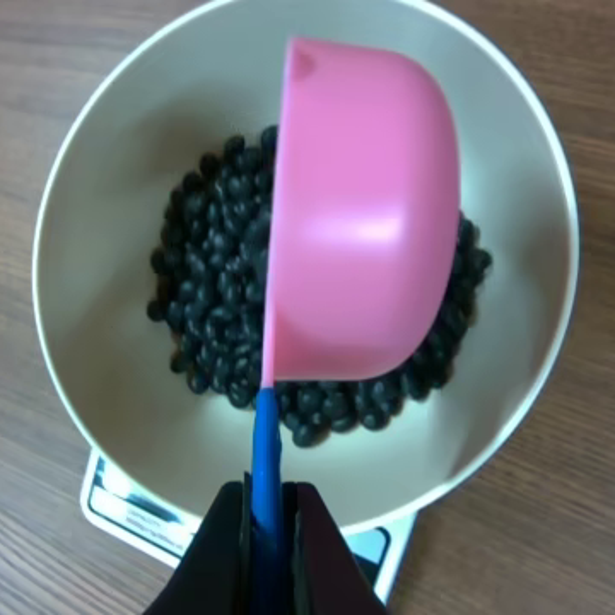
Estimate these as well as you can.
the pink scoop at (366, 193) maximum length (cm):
6
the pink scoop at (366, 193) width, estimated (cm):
3
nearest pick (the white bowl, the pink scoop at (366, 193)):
pink scoop
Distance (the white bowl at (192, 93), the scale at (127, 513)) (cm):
19
